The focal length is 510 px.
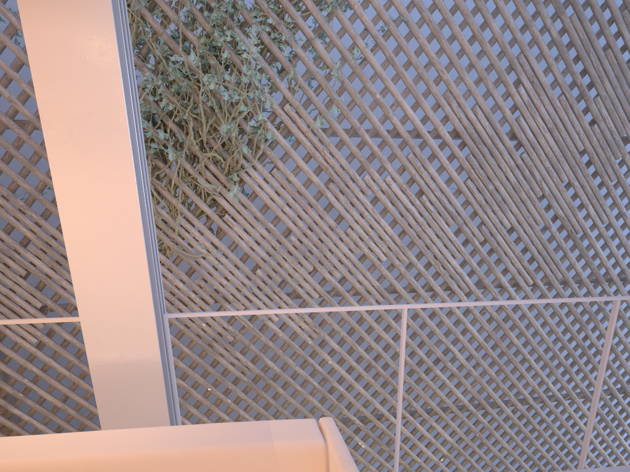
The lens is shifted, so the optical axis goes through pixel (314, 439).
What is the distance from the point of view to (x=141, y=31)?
6.87 ft

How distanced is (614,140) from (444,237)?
111 cm

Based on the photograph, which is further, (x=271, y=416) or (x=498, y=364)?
(x=498, y=364)

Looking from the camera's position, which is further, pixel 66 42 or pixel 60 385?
pixel 60 385

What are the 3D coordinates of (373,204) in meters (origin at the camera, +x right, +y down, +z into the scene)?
(0.31, -1.24, 2.66)

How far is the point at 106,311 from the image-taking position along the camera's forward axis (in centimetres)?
103

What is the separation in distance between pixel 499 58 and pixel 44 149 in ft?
7.30

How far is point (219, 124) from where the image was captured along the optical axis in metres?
2.30

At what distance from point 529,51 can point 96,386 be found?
277cm

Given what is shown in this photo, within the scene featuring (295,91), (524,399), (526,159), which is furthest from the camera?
(524,399)

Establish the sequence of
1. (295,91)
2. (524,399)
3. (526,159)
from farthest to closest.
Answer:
(524,399) → (526,159) → (295,91)

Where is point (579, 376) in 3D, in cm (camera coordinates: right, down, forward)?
(243, -58, 465)

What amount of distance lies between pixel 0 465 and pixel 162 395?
0.41 meters

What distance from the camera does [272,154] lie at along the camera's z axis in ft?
7.88

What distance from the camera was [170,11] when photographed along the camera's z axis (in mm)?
2100

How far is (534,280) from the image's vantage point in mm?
3009

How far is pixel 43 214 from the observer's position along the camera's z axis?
2.31 m

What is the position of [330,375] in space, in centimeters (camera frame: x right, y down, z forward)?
(9, -37, 297)

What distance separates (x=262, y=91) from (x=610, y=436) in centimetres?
319

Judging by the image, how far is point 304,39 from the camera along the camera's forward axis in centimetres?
336

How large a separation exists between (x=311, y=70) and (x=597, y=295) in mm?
2123

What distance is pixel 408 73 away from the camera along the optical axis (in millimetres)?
3521

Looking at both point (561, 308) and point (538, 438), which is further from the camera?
point (538, 438)
